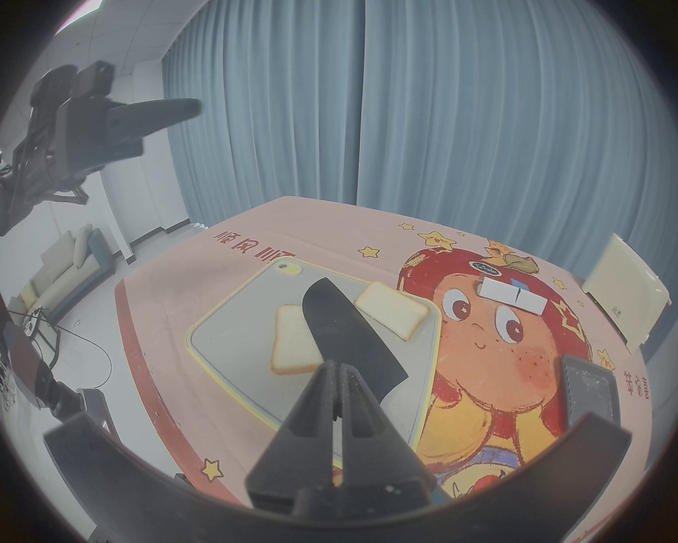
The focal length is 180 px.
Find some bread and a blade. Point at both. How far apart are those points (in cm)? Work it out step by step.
Bread: at (392, 308), depth ≈ 20.5 cm
Blade: at (347, 340), depth ≈ 17.3 cm
Offset across the image ≈ 5.9 cm
Depth offset = 20.5 - 17.3 = 3.2 cm
Straight-line distance = √(offset across the image² + depth offset²) = √(5.9² + 3.2²) = 6.7 cm
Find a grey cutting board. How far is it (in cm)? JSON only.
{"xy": [231, 340], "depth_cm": 17.7}
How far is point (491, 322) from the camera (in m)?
0.192
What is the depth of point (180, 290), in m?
0.236
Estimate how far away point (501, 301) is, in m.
0.214
